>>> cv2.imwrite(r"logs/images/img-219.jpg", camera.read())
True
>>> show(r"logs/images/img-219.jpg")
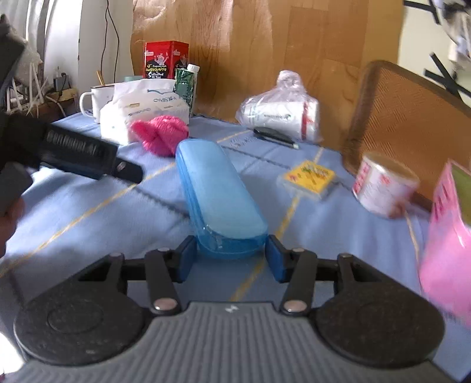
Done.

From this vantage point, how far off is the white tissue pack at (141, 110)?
About 12.2 inches.
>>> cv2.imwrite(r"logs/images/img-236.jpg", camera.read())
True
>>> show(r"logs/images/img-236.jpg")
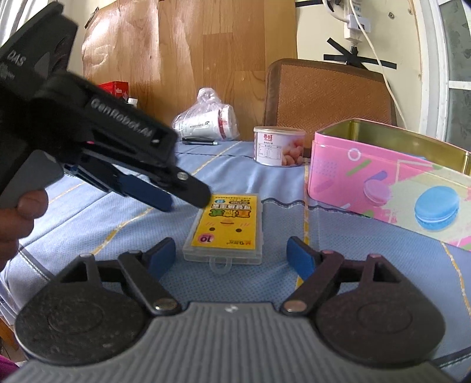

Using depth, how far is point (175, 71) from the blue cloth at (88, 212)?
About 20.8 inches apart.
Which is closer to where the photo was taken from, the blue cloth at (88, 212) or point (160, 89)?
Closer: the blue cloth at (88, 212)
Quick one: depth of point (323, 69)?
It's about 18.2 inches away.
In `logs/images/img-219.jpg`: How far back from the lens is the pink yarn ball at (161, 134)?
About 10.1 inches from the camera.
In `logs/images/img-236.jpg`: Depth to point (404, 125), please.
18.7 inches or so.
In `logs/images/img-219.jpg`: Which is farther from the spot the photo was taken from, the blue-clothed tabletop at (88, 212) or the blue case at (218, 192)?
The blue-clothed tabletop, I'd say.
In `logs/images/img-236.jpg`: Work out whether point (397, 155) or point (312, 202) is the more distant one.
That would be point (312, 202).
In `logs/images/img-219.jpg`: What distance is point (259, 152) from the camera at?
Close to 12.9 inches.
